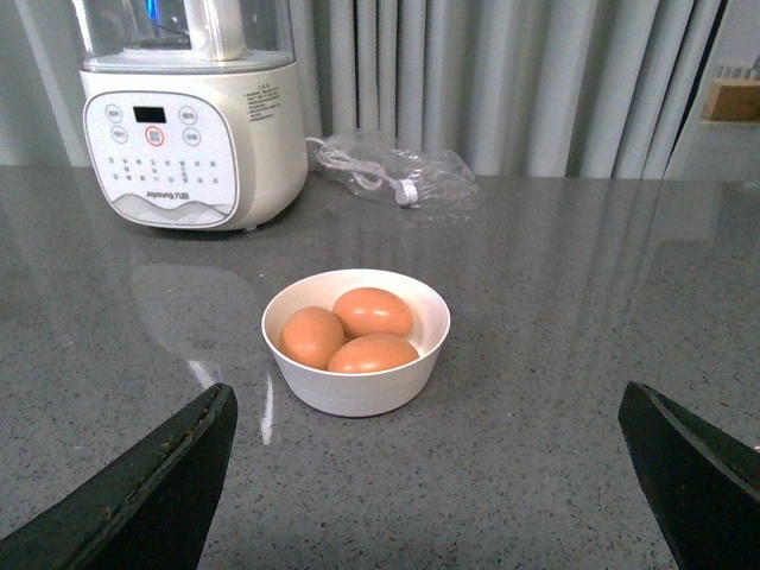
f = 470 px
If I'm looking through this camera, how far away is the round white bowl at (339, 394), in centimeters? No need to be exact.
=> 27 centimeters.
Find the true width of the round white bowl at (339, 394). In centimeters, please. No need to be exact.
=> 11 centimeters.
